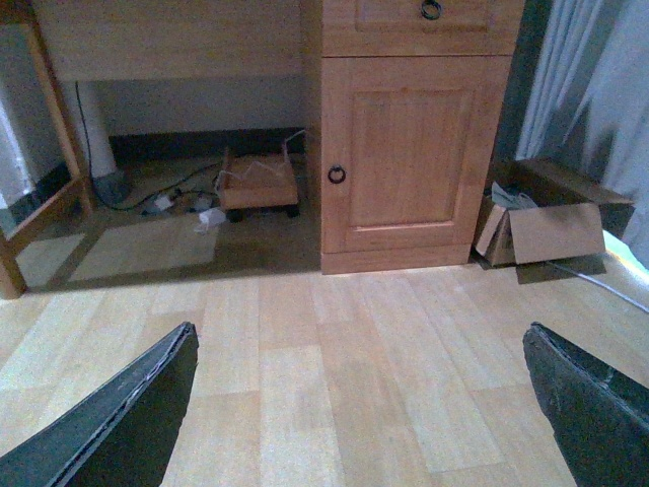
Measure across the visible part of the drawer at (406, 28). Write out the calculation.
Real size: about 40.4 cm
Endpoints: (322, 28), (518, 28)
Apparent size = 518 - 322 = 196 px
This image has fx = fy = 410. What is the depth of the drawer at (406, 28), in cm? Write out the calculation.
Distance = focal length * real size / apparent size = 410 * 40.4 / 196 = 84.5 cm
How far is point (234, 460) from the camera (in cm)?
63.5
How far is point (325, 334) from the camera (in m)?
0.88
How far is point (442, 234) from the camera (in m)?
1.01
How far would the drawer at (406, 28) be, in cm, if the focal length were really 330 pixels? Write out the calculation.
Distance = focal length * real size / apparent size = 330 * 40.4 / 196 = 68.0 cm
